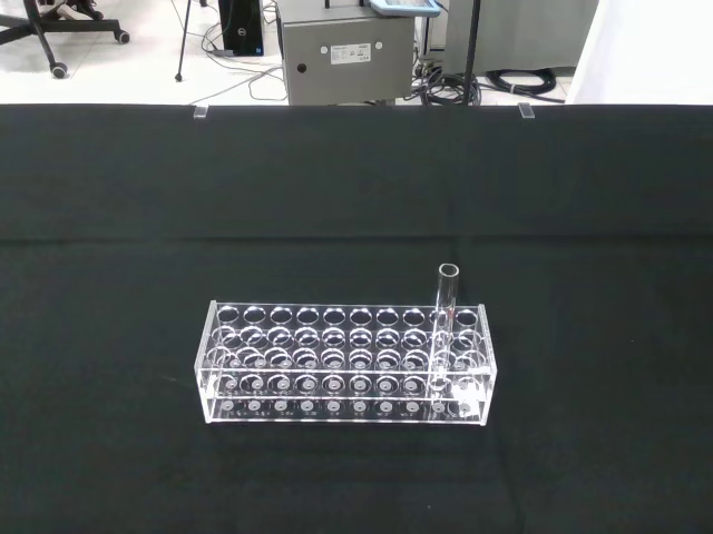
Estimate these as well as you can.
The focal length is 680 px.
I need the actual distance from point 595,191 to the rack at 344,365, not the on-screen one. Tell me briefly. -> About 0.469 m.
What's the depth of the grey box in this frame? Answer in a sentence. -> The grey box sits about 2.105 m away.
Find a test tube and give the pixel. -> 446,306
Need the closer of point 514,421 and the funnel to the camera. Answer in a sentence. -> This photo doesn't show any funnel.
How far into the scene is point 116,411, counting from the camera? Tell me briefly. -> Approximately 0.610 m.
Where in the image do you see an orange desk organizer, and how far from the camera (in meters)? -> I can't find the orange desk organizer in this picture.
